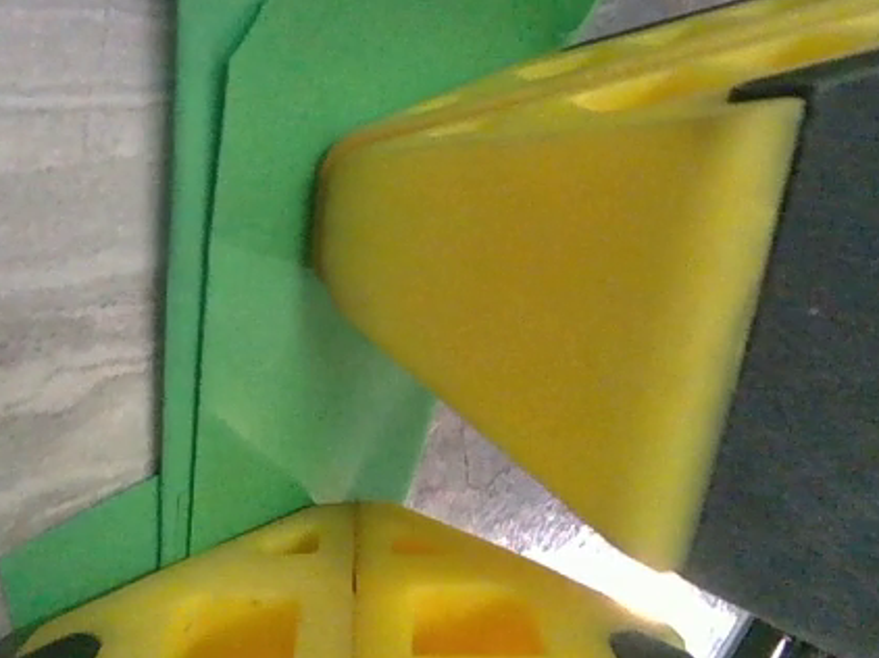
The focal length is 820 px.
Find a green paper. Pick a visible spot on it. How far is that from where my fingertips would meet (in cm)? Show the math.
Where the fingertips would meet: at (348, 550), depth: about 9.3 cm
Green paper: at (103, 548), depth: about 7.1 cm
Ahead = object depth - fingertip depth = 7.1 - 9.3 = -2.2 cm
Right of the fingertips: about -2.2 cm
Down from the fingertips: about -0.8 cm
Total distance = sqrt(ahead^2 + right^2 + down^2) = sqrt((-2.2)^2 + (-2.2)^2 + (-0.8)^2) = 3.2 cm
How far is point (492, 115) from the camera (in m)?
0.07
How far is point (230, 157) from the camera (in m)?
0.07
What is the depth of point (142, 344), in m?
0.07
